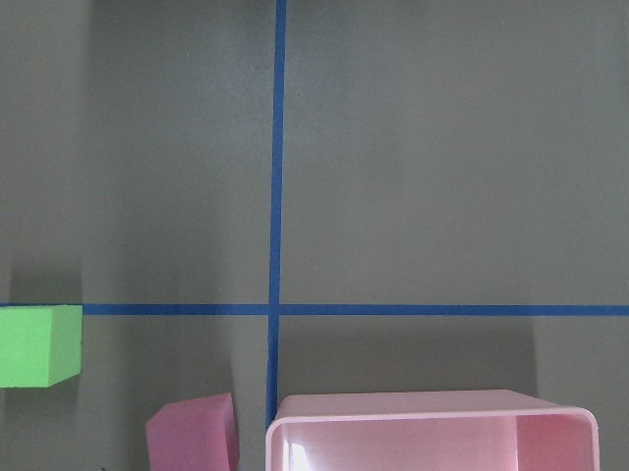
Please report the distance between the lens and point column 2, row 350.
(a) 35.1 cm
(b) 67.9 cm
a
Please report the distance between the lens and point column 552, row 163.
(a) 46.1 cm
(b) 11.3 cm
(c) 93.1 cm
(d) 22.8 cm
a
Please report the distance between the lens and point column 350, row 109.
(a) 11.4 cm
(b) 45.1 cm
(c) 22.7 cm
b
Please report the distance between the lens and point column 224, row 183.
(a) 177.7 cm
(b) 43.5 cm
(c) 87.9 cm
b
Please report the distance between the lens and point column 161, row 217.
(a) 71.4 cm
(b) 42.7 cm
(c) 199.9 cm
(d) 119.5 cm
b
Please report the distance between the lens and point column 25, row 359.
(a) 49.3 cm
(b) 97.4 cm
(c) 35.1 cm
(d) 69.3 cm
c
